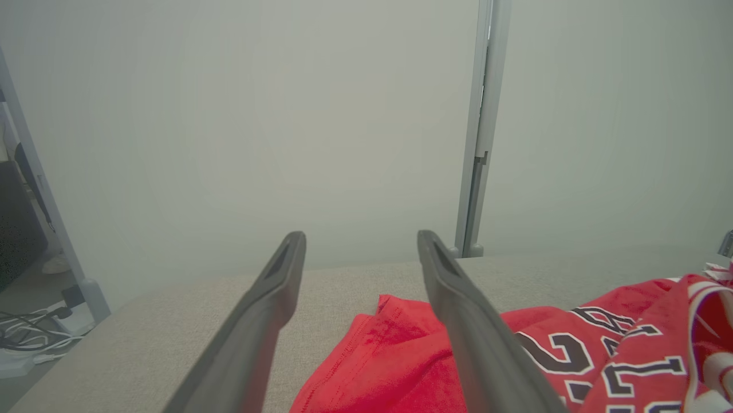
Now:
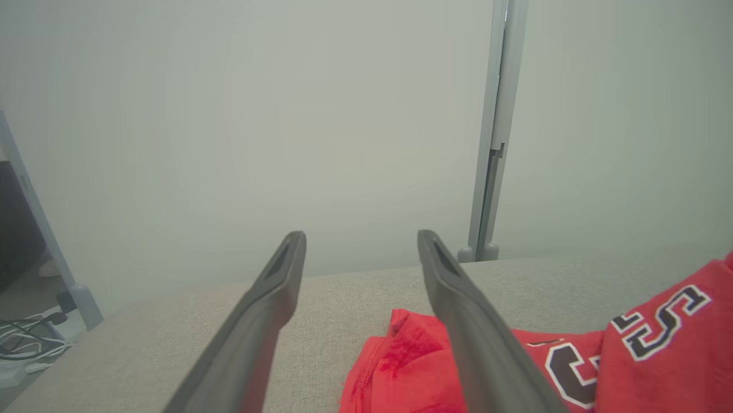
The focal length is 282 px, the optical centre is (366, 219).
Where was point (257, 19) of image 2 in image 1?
[261, 36]
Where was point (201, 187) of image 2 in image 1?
[207, 188]
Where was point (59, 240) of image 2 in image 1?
[71, 236]
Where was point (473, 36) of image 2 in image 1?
[458, 53]
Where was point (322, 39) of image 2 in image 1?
[321, 54]
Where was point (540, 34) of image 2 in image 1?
[520, 51]
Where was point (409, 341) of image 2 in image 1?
[389, 319]
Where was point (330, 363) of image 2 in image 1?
[325, 337]
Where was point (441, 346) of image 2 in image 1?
[416, 324]
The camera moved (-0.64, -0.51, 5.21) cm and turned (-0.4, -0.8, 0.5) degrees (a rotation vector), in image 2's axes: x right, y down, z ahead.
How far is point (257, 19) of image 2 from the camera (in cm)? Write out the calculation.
Same point in image 1: (261, 36)
Lens distortion: small
With the camera's turn undone = (261, 36) rotated by (0.4, 0.8, -0.5) degrees = (263, 35)
Disparity in y = 35 - 19 = 16 px
Pixels from centre = 35 - 219 = -184 px
Depth = (focal length · move down - pixels from centre · move ahead) / disparity = (282 · (-0.51) - (-184) · 5.21) / 16 = (-143.82 - (-958.64)) / 16 = 814.82 / 16 = 50.9 cm
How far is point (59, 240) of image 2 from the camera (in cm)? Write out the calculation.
Same point in image 1: (71, 236)
Lens distortion: too large to triangulate
Depth by eye ≈ 60.2 cm
